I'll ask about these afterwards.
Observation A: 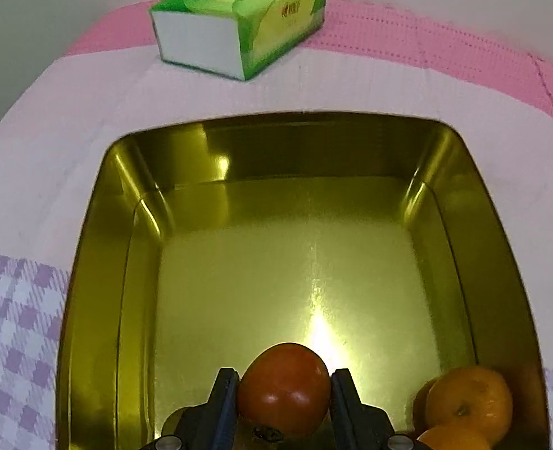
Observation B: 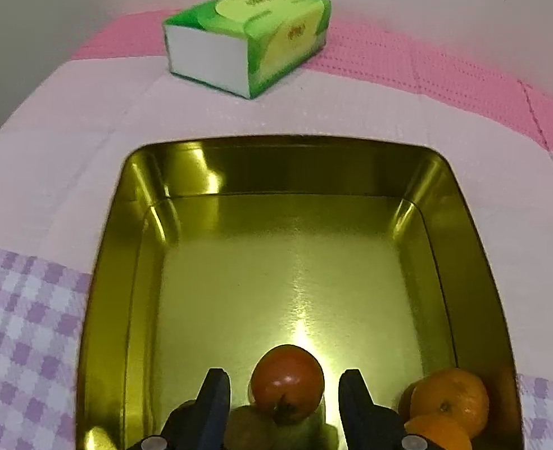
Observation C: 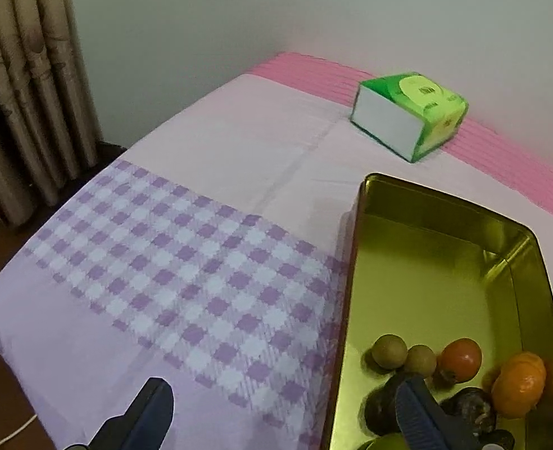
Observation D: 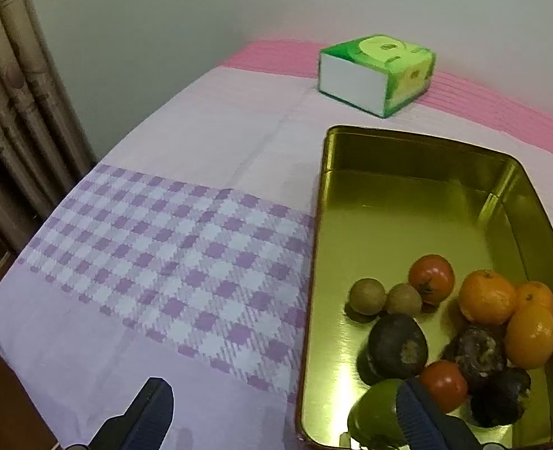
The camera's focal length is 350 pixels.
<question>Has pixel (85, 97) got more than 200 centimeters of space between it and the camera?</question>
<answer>no</answer>
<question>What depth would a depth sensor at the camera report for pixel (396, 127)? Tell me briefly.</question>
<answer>The scene depth at pixel (396, 127) is 36.1 centimeters.</answer>
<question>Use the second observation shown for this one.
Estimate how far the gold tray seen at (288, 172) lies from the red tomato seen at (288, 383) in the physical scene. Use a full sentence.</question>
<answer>From the red tomato seen at (288, 383) to the gold tray seen at (288, 172) it is 11.7 centimeters.</answer>
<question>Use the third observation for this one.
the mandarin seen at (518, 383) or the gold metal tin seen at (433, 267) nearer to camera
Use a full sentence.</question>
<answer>In the depth comparison of the mandarin seen at (518, 383) and the gold metal tin seen at (433, 267), the closer one is the mandarin.</answer>
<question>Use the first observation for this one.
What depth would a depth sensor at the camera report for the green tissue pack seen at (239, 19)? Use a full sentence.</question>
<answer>As far as I can tell, the green tissue pack seen at (239, 19) is 21.2 centimeters from the camera.</answer>
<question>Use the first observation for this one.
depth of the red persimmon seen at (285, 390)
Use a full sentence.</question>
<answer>The red persimmon seen at (285, 390) appears at a camera distance of 9.3 centimeters.</answer>
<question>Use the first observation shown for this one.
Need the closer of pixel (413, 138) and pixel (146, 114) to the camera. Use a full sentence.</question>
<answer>Of pixel (413, 138) and pixel (146, 114), the shallower in depth is pixel (413, 138).</answer>
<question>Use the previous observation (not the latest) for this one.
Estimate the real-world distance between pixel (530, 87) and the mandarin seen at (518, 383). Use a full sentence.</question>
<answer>The distance separating pixel (530, 87) and the mandarin seen at (518, 383) is roughly 46.2 centimeters.</answer>
